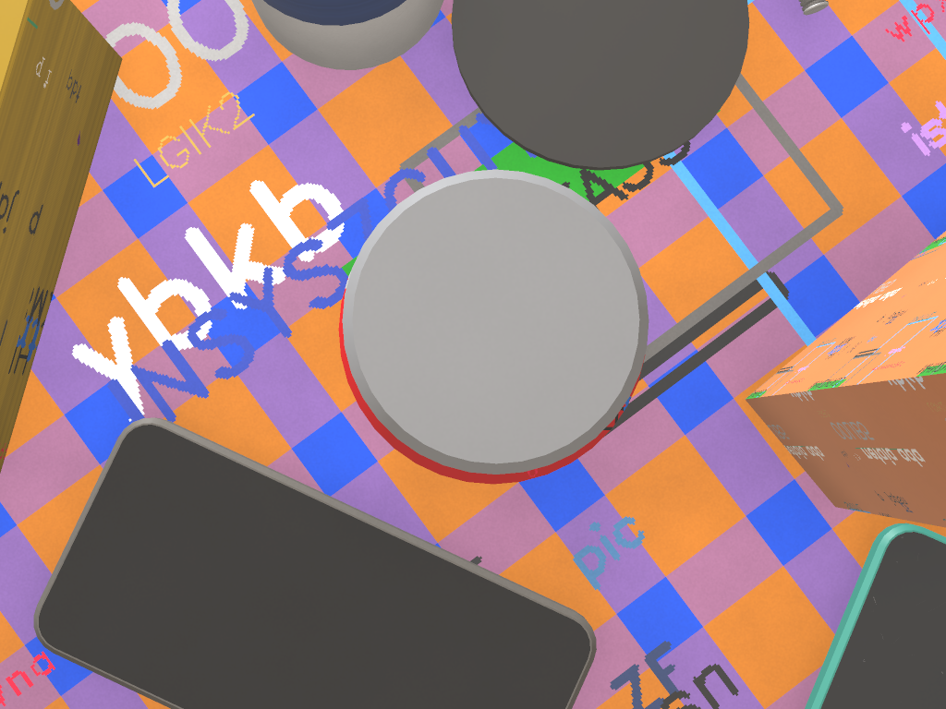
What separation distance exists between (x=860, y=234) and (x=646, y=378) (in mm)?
78

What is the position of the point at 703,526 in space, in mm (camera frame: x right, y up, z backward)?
(68, -51, -359)

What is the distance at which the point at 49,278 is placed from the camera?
354 millimetres

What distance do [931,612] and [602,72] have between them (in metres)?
0.184

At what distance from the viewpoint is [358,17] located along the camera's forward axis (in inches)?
12.68

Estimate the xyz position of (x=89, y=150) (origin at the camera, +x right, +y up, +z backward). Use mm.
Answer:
(-113, 60, -358)

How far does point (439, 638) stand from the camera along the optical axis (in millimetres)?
347

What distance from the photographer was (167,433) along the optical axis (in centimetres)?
35.0

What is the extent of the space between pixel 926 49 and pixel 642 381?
0.437ft

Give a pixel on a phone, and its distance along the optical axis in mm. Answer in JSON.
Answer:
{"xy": [287, 596], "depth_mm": 348}

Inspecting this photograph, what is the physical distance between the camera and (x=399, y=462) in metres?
0.359

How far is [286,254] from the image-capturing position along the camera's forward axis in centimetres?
36.3

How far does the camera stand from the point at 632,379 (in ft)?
0.728

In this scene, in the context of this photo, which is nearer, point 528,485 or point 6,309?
point 6,309

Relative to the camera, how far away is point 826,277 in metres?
0.364

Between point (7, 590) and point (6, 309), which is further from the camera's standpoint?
point (7, 590)

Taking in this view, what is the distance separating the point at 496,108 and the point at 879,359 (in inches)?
5.77

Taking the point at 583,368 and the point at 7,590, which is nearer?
the point at 583,368
